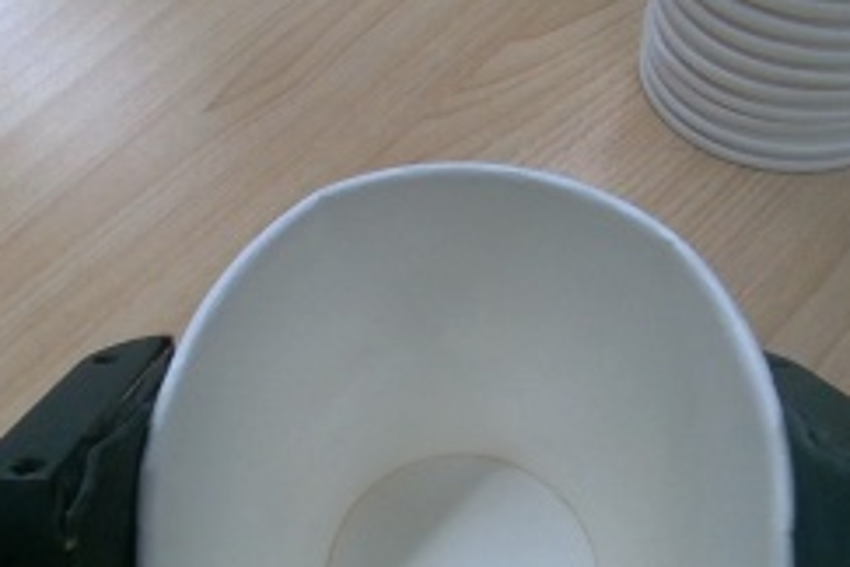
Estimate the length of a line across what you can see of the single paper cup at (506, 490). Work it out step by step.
Physical size ≈ 6.8 cm
Endpoints: (141, 490), (788, 490)
Size in pixels = 788 - 141 = 647 px
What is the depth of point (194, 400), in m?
0.087
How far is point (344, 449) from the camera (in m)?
0.127
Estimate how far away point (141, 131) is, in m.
0.221
